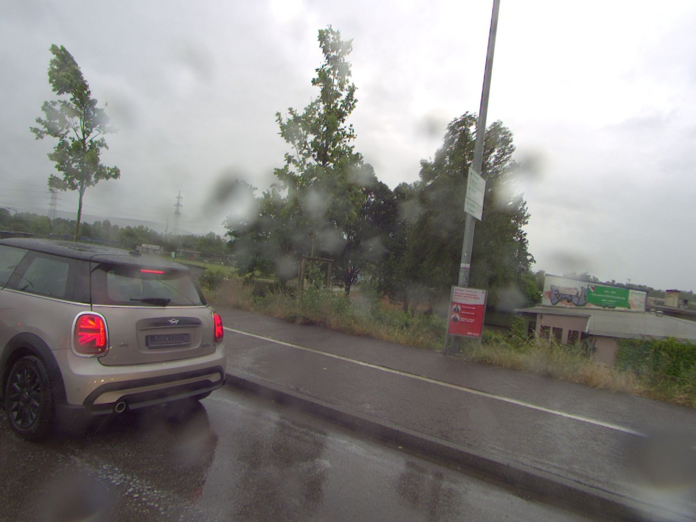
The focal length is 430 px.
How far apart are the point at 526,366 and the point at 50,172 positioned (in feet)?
74.1

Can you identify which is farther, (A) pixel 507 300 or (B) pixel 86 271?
(A) pixel 507 300

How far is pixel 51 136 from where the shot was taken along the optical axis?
16167mm

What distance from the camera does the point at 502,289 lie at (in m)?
45.6

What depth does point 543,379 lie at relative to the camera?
699 centimetres

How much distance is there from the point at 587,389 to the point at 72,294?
6.92 m

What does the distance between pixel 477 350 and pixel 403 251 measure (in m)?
36.2

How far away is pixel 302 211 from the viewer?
11.6 meters

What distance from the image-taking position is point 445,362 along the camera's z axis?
746 cm

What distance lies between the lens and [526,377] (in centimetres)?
701

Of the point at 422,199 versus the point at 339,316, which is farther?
the point at 422,199

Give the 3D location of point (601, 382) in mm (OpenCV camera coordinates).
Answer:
(4059, 1869, 6933)

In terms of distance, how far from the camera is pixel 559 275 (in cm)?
5188

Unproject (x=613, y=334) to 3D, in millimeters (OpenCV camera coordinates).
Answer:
(10155, 2718, 16628)

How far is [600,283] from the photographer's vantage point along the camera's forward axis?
1956 inches

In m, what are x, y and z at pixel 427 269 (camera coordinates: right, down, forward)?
(6.17, 0.67, 33.36)

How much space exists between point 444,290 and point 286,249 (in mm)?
19397

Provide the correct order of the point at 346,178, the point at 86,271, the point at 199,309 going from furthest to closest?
the point at 346,178, the point at 199,309, the point at 86,271

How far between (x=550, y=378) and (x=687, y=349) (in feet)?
39.9

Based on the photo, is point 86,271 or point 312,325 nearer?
point 86,271

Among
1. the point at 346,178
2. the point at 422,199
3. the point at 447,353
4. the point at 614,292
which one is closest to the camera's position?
the point at 447,353

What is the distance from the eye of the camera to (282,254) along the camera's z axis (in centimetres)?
4693

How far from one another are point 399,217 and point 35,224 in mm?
29729
